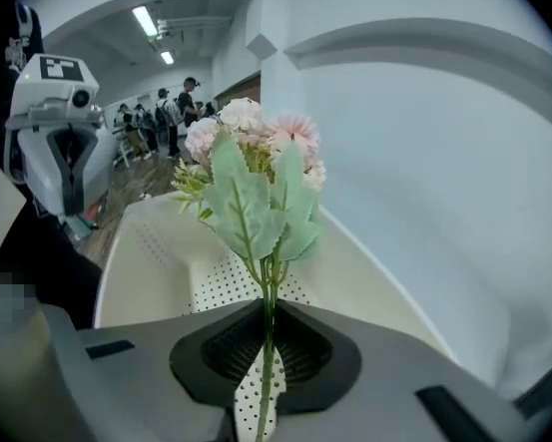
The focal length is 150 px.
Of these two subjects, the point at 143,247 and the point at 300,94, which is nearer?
the point at 143,247

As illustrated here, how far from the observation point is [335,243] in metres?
0.18

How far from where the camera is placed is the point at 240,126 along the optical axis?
114 millimetres

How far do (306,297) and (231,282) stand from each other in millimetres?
127

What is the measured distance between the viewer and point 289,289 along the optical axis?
24.1cm

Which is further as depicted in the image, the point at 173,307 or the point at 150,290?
the point at 173,307

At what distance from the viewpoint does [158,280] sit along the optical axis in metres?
0.17

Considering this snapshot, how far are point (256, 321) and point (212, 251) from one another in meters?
0.19

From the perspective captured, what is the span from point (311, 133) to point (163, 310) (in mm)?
277

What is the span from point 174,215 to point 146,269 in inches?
3.52

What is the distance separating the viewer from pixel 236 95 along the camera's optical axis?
8.022 ft

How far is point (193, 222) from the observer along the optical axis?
223 millimetres

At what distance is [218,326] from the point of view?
64 millimetres

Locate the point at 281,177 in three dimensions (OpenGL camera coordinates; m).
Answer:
(0.004, 0.030, -0.101)

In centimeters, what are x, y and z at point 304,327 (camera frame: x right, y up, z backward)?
(1.6, -5.9, -7.2)

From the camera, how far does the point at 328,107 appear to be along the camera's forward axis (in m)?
0.81

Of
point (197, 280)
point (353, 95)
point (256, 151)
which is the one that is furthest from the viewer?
point (353, 95)
